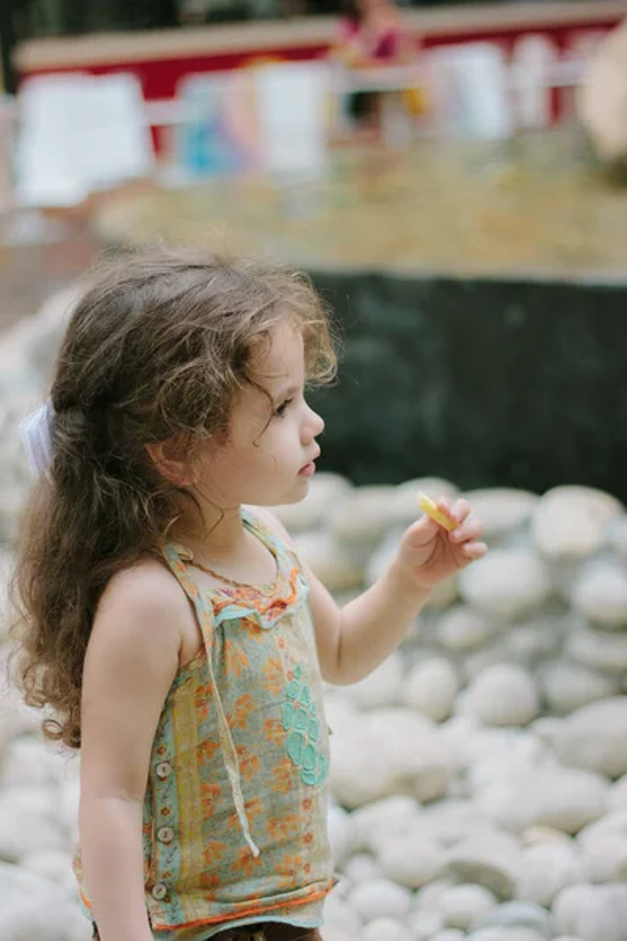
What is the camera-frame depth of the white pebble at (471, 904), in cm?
151.4
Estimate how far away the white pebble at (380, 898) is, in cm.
155.6
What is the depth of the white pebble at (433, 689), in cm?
206.1
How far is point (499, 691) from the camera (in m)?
2.014
